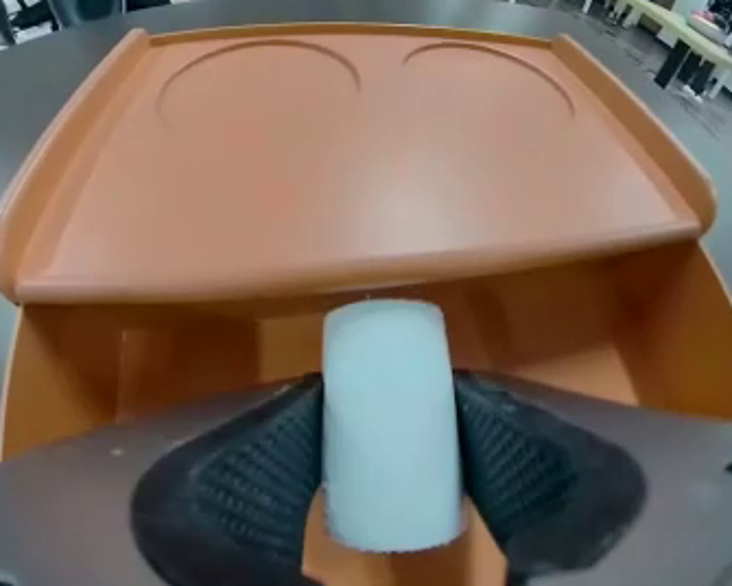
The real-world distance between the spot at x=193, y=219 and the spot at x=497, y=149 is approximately 11 cm.
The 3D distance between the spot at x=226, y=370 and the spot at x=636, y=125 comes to 22 cm.
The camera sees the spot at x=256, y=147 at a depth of 11 cm.
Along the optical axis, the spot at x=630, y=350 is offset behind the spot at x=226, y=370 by 2 cm.
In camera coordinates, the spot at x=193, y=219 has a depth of 9 cm.
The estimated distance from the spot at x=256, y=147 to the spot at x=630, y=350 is 20 cm.
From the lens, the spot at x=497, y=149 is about 11 cm away.
